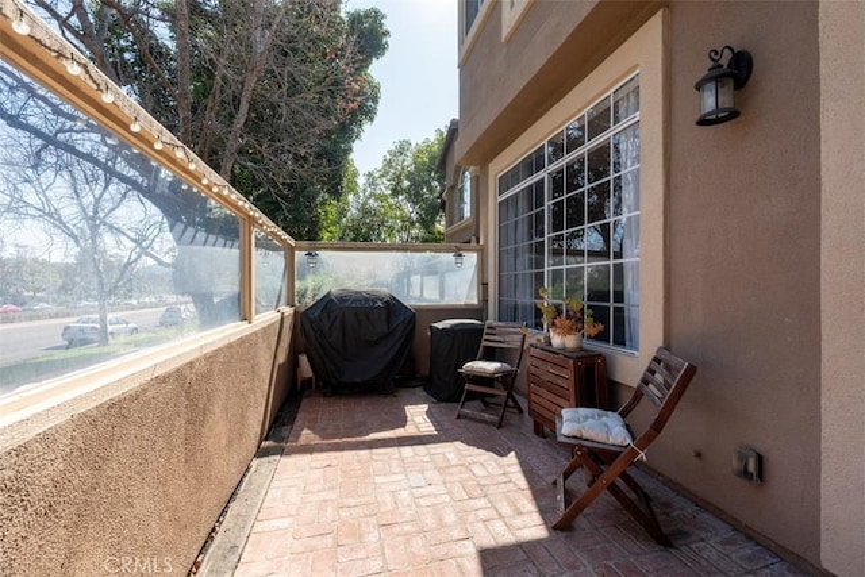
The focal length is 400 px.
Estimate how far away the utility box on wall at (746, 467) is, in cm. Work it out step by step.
Endpoints: (748, 446), (748, 481)
Real size ≈ 19.0 cm
Size in the image = 481 − 446 = 35 px
Distance = focal length × real size ÷ size in the image = 400 × 19.0 ÷ 35 = 217.1 cm
